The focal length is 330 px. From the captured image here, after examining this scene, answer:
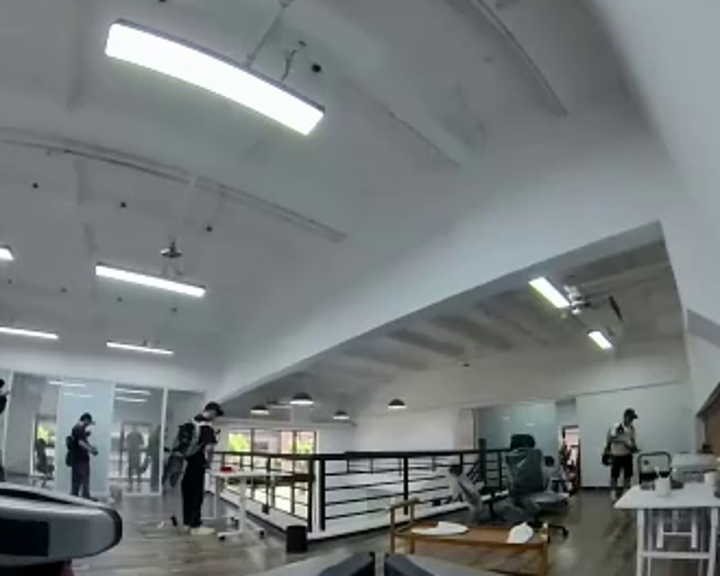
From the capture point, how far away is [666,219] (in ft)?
4.33

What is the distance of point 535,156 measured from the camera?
212.8cm

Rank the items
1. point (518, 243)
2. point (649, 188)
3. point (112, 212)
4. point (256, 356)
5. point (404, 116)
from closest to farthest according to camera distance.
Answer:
point (649, 188) < point (518, 243) < point (404, 116) < point (112, 212) < point (256, 356)

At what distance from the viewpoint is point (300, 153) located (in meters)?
2.86

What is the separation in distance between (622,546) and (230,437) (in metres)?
6.04

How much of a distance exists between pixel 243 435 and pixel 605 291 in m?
6.02

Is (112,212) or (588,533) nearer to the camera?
(588,533)

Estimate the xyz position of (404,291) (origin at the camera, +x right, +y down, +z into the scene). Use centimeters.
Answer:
(36.9, 2.0, 276.1)

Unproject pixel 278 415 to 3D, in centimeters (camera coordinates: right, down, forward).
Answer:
(-149.3, 219.6, 543.4)

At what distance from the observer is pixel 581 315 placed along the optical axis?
408.5 centimetres

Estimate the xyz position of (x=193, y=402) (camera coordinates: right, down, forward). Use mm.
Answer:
(-3297, 2049, 5765)

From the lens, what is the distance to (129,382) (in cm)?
551.9

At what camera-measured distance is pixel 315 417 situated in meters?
5.53

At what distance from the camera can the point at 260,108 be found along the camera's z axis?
72.50 inches

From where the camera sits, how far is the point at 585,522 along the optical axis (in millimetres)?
2868

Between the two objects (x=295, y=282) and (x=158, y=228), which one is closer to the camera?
(x=158, y=228)

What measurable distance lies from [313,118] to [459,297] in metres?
1.49

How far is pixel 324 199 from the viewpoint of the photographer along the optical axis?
336.5 cm

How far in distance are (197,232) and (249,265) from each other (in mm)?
891

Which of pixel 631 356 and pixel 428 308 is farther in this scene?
pixel 631 356

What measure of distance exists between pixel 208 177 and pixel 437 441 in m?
4.96

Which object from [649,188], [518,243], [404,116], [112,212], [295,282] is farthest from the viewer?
[295,282]

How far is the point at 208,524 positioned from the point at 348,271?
3.72 m
